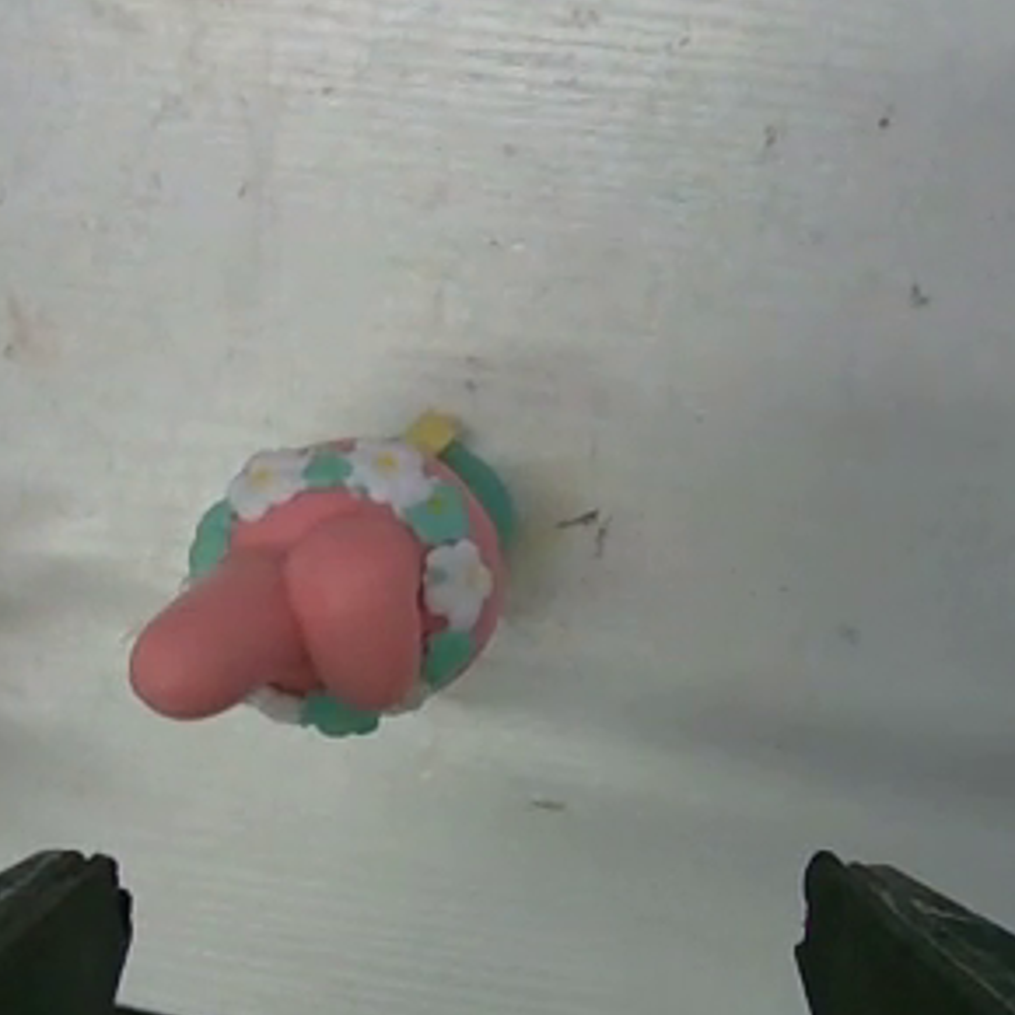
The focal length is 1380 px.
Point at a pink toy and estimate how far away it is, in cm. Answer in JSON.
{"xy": [348, 565], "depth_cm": 16.9}
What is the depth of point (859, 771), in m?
0.225
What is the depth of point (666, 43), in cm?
20.3
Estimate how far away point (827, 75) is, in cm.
20.0
